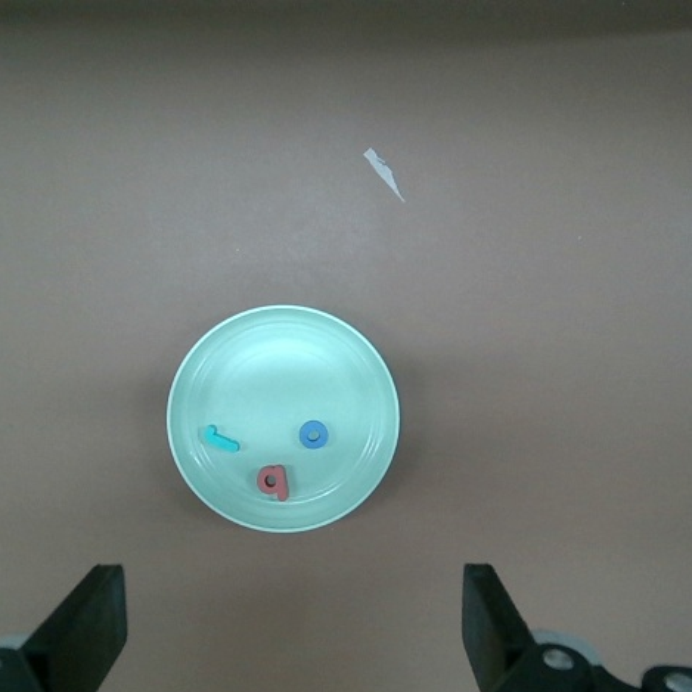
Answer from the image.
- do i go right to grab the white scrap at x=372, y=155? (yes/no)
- yes
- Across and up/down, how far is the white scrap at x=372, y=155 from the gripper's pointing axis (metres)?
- 0.044 metres to the right, 0.209 metres up
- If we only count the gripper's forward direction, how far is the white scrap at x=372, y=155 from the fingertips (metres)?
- 0.346 metres
